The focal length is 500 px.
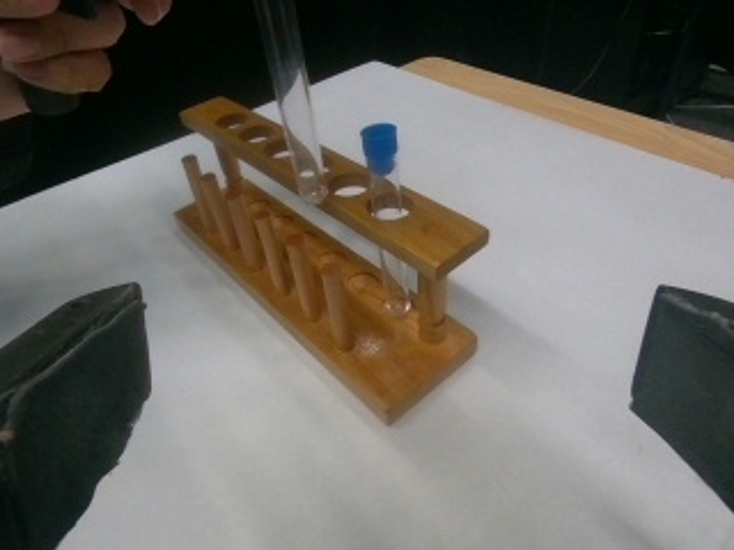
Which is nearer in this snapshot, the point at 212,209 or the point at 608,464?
the point at 608,464

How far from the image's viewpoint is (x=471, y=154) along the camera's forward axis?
0.436m

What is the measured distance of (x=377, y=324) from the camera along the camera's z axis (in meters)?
0.280

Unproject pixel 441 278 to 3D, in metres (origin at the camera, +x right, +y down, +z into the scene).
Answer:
(0.031, 0.001, 0.214)

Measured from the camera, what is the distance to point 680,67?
4.621ft

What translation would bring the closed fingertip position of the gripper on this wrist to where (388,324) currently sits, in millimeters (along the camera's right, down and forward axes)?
(9, 21, 167)

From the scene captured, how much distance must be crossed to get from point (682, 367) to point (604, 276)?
25.9cm

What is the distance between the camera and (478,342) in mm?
272

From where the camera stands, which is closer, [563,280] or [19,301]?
[563,280]

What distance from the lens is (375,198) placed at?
24.2cm

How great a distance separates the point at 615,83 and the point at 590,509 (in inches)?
60.08

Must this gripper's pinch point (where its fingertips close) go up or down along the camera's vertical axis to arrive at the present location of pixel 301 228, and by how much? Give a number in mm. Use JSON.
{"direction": "up", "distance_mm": 39}

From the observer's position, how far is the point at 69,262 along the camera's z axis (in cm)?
36.7

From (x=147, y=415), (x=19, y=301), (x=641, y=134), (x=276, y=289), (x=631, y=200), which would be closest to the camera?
(x=147, y=415)

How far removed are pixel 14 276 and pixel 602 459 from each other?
40.2 cm

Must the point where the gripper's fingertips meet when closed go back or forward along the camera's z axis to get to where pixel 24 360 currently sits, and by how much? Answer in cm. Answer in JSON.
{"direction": "back", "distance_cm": 5.2}

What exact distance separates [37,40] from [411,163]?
0.297 meters

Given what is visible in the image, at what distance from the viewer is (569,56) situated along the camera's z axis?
140.5 centimetres

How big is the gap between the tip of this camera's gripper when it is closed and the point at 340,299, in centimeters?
13.2

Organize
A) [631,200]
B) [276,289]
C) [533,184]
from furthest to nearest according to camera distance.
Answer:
[533,184], [631,200], [276,289]

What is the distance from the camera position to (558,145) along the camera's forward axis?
1.434ft

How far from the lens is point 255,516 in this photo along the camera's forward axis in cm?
21.9

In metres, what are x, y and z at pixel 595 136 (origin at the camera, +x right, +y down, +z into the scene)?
(0.198, -0.121, 0.443)

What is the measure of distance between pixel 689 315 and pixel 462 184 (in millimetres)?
340

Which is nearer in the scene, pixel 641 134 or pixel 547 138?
pixel 547 138

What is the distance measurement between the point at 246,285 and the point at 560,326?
190 millimetres

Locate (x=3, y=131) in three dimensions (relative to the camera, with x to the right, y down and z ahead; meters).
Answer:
(-0.211, -0.083, 0.275)
